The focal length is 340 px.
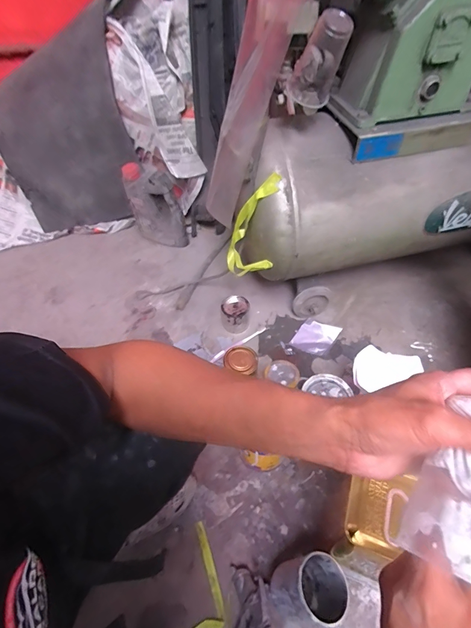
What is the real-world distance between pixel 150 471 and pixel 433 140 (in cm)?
72.5

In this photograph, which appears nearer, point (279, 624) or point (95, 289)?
point (279, 624)

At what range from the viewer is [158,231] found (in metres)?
1.105

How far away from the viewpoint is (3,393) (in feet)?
0.620

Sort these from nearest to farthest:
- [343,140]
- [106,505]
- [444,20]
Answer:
1. [106,505]
2. [444,20]
3. [343,140]

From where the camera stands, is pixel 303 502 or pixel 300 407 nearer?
pixel 300 407

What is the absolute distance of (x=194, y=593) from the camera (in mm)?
570

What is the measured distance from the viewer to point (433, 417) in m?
0.205

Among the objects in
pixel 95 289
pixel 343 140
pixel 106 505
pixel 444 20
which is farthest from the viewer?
pixel 95 289

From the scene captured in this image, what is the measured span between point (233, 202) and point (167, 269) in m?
0.454

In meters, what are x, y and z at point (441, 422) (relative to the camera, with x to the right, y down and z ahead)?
(0.123, 0.065, 0.202)

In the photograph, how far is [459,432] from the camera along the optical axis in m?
0.197

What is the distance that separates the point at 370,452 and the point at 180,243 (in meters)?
0.983

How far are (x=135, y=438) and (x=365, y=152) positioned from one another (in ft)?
1.970

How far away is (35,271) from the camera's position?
3.563 feet

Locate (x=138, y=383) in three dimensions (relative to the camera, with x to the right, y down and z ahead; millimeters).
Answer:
(-84, 60, 295)

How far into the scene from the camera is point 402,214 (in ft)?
2.167

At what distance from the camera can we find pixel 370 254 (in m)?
0.749

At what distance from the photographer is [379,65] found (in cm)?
55.8

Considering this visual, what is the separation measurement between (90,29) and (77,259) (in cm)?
63.0

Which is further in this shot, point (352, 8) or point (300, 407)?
point (352, 8)

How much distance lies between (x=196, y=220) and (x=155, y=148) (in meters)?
0.249

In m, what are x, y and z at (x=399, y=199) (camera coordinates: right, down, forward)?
(0.315, -0.221, 0.652)
